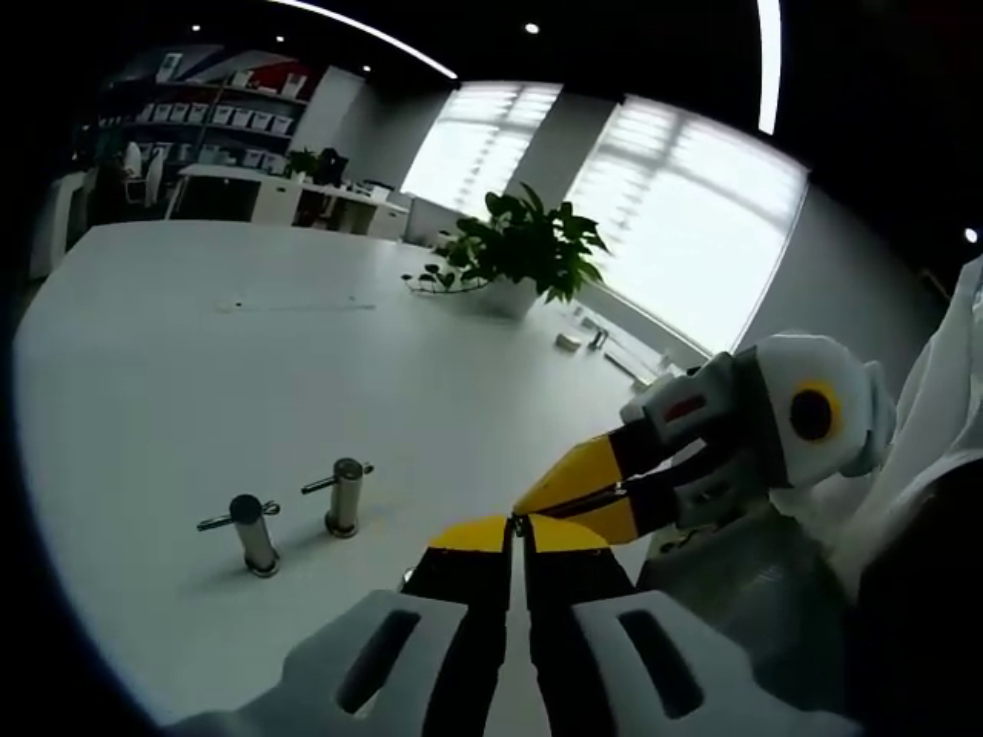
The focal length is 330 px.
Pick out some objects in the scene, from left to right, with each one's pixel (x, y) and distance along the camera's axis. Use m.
1. white desk: [277, 200]; 1.820 m
2. green potted plant: [303, 163]; 2.074 m
3. green potted plant: [526, 251]; 0.802 m

